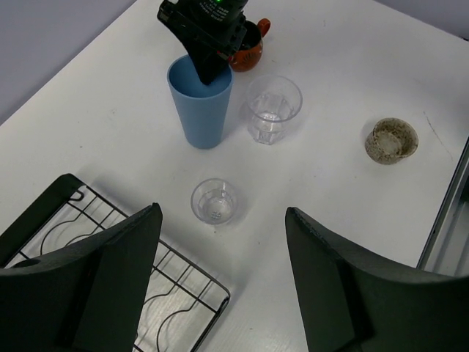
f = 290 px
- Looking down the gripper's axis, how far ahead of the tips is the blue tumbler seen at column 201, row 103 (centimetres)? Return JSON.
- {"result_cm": 22.3}
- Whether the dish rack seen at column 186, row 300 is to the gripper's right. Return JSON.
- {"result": false}
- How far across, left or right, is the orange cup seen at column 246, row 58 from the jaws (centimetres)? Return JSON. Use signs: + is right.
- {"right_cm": 2.4}
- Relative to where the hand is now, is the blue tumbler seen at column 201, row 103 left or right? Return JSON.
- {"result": "left"}
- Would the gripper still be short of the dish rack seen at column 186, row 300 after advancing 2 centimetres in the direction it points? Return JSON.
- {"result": true}
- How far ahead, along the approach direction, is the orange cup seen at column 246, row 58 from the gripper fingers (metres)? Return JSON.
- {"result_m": 0.400}
